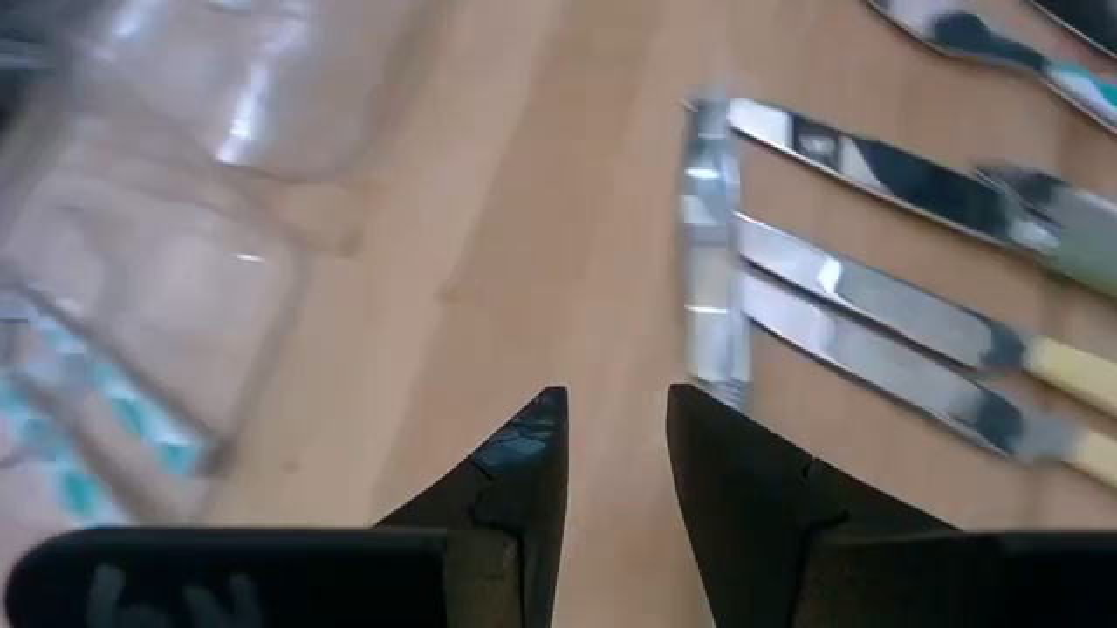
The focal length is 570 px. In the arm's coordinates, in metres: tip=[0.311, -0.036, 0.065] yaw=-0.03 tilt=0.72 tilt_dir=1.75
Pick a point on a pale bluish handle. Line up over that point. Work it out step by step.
Pale bluish handle: at (1088, 89)
Spot straight below the gripper: (639, 460)
Error right in the image: about 0.149 m
Error up in the image: about 0.111 m
Image right, in the arm's axes = (cos(yaw), sin(yaw)) = (cos(-0.03), sin(-0.03)) = (1.000, -0.030)
Image up, in the arm's axes = (-sin(yaw), cos(yaw)) = (0.030, 1.000)
Move = error right * image right + error up * image up = 0.149 * (1.000, -0.030) + 0.111 * (0.030, 1.000) = (0.152, 0.107) m
Goal = tip + move = (0.311, -0.036) + (0.152, 0.107) = (0.463, 0.071) m
Length of the move = sqrt(0.152^2 + 0.107^2) = 0.186 m
Already lined up (within 0.02 m)? 0.186 >= 0.02, so no
